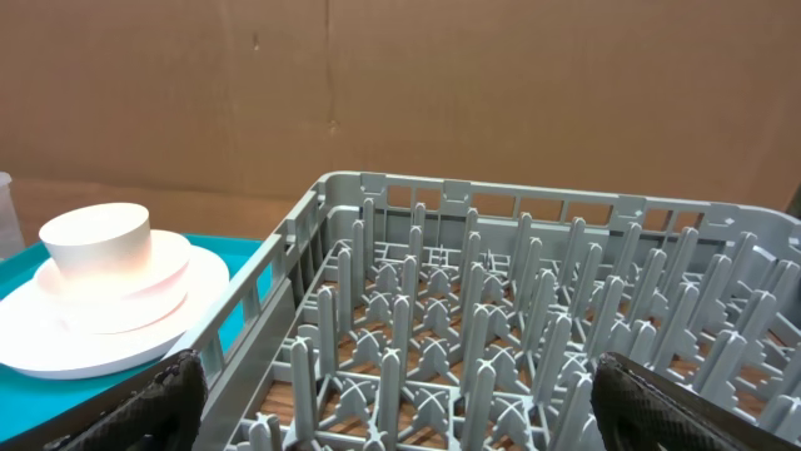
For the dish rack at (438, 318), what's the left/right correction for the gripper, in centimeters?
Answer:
3.6 to the right
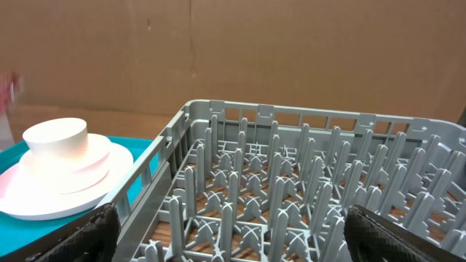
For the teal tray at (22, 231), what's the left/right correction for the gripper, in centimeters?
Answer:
26.0 to the left
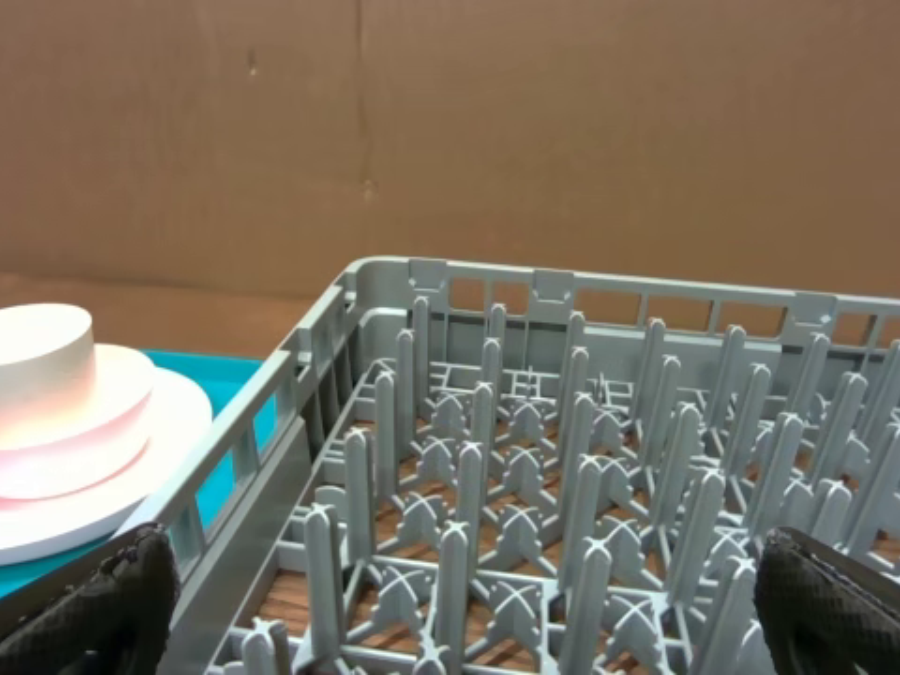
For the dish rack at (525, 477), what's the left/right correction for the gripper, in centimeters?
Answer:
3.6 to the right
